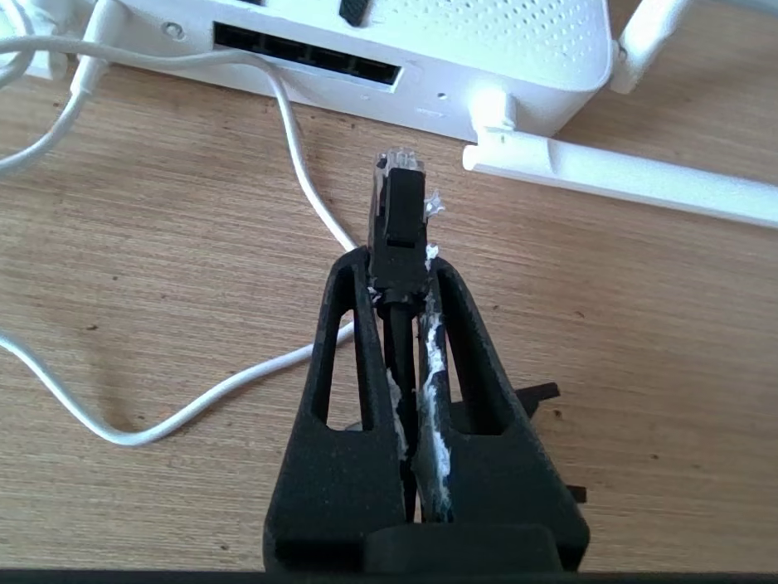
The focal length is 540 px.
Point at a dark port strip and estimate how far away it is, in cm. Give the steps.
Position in the image: (307, 54)
Edges: (213, 32), (395, 76)
Size in pixels = √((395 − 213)² + (76 − 32)²) = 187 px
Real size ≈ 5.5 cm
Depth = focal length × real size / size in pixels = 540 × 5.5 / 187 = 15.9 cm
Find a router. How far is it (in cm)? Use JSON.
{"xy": [444, 60], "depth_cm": 15.2}
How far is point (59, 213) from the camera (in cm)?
14.7
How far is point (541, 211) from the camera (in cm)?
18.4
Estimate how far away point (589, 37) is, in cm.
16.6
